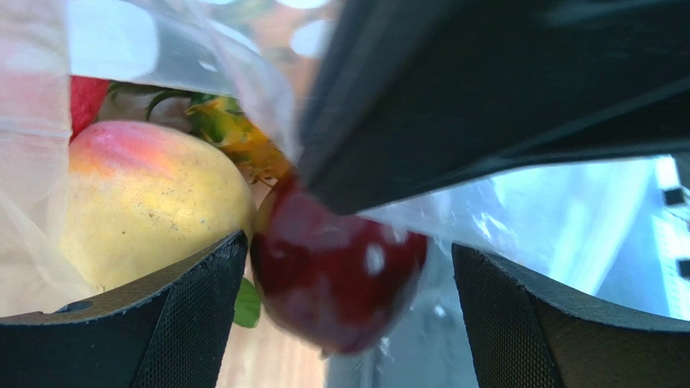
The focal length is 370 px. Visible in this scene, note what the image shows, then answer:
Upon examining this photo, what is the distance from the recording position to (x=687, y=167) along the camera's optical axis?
582 millimetres

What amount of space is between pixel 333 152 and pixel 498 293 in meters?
0.080

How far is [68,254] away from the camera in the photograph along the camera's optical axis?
127mm

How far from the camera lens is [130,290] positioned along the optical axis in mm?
86

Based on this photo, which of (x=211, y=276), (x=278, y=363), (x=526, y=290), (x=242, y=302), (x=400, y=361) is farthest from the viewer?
(x=400, y=361)

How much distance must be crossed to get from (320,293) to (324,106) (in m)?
0.094

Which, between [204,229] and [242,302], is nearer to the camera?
[204,229]

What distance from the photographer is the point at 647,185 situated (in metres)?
0.541

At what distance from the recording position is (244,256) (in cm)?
14.5

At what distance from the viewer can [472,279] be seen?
125 mm

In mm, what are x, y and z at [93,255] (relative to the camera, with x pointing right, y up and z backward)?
(-86, -21, -126)

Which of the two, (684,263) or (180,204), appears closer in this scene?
(180,204)

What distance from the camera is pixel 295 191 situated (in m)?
0.133

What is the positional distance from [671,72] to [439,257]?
0.896 feet

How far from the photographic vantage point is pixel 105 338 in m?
0.064

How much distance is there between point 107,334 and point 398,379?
0.745 feet

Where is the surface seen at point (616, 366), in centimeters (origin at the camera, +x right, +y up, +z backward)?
(4.3, -2.7, -5.7)

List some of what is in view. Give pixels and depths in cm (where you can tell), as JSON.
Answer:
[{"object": "green leaf", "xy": [247, 303], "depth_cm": 15.9}, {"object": "yellow-orange fruit", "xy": [145, 199], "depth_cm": 12.7}, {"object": "red berry", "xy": [85, 102]}]
